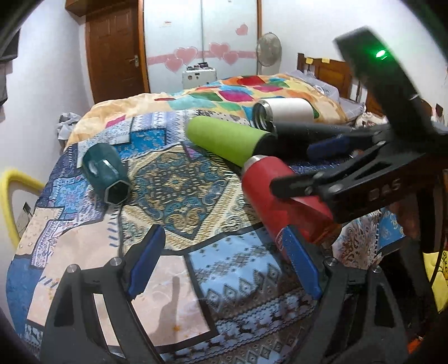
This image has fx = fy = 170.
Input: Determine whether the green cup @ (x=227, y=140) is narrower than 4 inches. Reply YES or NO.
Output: YES
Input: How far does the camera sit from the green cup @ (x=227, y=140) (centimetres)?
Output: around 25.2 centimetres
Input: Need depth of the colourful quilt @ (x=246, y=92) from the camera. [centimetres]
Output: around 85.2 centimetres
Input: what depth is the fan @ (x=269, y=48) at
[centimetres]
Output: around 142.1 centimetres
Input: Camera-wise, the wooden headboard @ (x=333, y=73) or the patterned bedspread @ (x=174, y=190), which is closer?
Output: the patterned bedspread
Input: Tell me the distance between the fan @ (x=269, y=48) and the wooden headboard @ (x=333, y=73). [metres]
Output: around 0.777 metres
